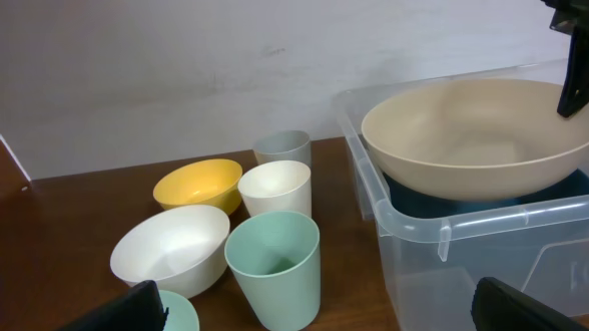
The green cup at column 272, row 252: nearer than 100mm to the end effector's fingertips?

No.

Straight-line distance, gripper fingertips to the container at column 557, row 246?

Approximately 168mm.

